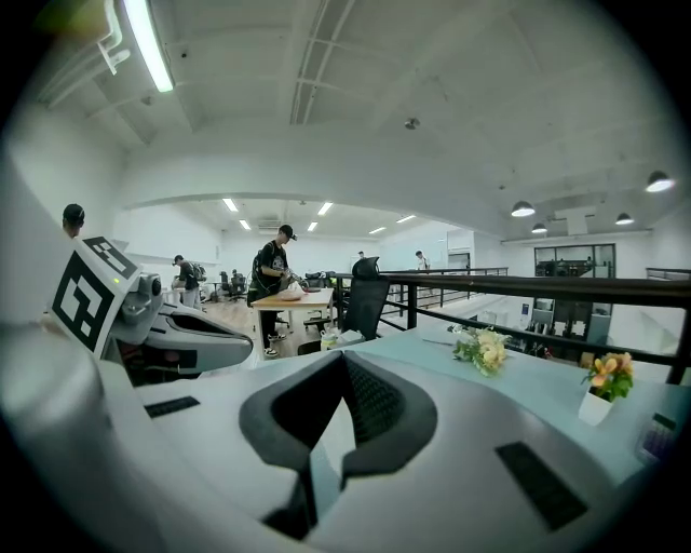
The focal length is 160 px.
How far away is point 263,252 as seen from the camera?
2044 mm

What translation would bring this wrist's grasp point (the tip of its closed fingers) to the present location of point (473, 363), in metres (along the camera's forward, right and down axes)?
(0.289, 0.400, 0.231)

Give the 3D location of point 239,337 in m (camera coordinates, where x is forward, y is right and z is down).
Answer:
(0.143, -0.110, 0.066)

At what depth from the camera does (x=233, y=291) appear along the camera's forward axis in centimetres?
479.6

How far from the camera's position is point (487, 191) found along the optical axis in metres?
3.215

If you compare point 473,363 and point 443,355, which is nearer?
point 473,363

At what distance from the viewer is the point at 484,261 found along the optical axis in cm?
413.8

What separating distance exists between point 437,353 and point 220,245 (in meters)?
6.960

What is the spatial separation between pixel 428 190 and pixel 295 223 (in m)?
4.113

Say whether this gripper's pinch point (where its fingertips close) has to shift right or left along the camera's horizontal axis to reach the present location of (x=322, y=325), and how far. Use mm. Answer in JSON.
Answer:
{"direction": "left", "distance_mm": 213}

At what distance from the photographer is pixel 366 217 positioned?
5289 mm

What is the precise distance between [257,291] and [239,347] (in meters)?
2.165

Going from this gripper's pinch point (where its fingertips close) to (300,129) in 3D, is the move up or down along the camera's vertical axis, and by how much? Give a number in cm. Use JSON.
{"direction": "up", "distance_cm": 223.3}

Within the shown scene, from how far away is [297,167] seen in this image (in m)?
2.059

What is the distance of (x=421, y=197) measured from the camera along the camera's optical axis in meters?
2.821

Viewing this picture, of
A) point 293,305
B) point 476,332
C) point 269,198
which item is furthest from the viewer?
point 269,198

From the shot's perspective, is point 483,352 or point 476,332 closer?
point 483,352

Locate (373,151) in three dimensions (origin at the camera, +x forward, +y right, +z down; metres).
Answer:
(2.350, 0.431, -2.018)

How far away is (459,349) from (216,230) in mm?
7196

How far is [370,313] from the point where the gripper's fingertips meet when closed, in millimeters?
1076

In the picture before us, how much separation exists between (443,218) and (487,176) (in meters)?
1.713

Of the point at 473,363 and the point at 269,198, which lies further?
the point at 269,198

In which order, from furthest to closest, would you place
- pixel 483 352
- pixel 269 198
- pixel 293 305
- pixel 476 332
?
1. pixel 269 198
2. pixel 293 305
3. pixel 476 332
4. pixel 483 352

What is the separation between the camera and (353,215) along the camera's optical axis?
5225 mm

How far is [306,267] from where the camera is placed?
539.0cm

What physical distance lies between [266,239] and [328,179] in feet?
14.349

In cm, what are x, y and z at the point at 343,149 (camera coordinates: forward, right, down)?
(221.4, -5.2, -193.3)
